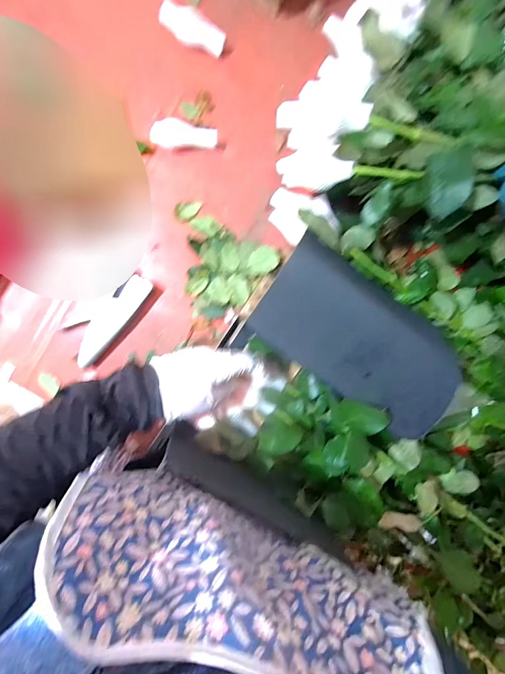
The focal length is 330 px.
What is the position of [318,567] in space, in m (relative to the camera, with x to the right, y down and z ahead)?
(0.053, 0.185, 0.261)

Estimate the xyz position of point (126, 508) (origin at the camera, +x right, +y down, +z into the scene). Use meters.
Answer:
(-0.090, 0.122, 0.232)

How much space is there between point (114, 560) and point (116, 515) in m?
0.032

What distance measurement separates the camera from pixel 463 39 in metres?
0.344

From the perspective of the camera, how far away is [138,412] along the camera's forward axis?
313mm

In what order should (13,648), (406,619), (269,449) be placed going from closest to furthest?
(13,648)
(406,619)
(269,449)

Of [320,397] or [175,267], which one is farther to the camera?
[175,267]

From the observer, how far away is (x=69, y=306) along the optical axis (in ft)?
1.563

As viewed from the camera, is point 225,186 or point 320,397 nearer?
point 320,397

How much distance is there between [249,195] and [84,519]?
438mm

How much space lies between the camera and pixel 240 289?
48.0 centimetres

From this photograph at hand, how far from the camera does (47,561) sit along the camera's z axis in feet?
0.555

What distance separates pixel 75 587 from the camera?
0.547 ft

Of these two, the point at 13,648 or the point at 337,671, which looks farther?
the point at 337,671

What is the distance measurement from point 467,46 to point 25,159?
519mm

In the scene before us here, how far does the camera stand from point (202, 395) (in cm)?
34.2

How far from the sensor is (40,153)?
403 millimetres

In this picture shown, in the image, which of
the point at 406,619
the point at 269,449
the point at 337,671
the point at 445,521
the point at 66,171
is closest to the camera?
the point at 337,671

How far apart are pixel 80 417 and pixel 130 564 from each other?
0.478ft

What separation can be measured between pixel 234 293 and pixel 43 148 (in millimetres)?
298

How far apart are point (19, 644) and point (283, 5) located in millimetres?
671

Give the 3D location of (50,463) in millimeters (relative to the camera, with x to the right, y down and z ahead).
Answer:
(-170, 107, 274)

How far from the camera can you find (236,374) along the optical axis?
1.185ft
